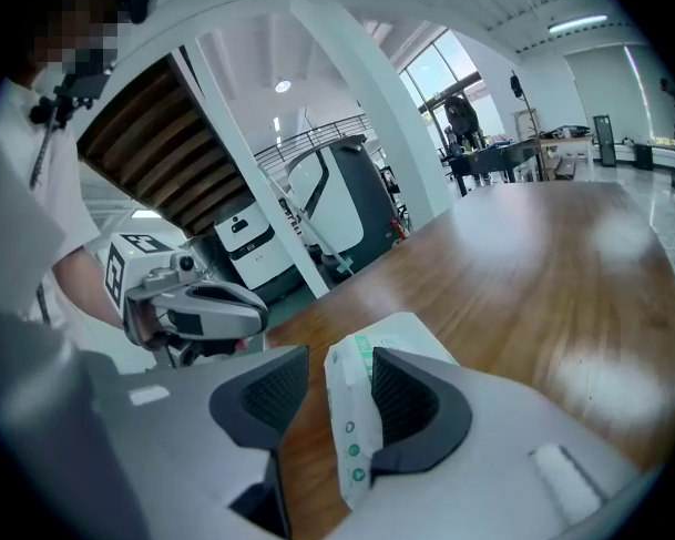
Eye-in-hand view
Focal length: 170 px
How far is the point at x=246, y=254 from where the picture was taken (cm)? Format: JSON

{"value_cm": 151.4}

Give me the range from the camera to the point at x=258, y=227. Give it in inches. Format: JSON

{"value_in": 59.1}

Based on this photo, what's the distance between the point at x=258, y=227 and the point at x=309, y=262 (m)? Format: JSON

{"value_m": 0.822}

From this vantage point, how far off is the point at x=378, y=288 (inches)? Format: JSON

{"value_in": 13.3}

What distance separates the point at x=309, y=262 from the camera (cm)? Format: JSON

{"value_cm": 104.8}

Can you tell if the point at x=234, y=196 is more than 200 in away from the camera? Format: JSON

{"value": false}

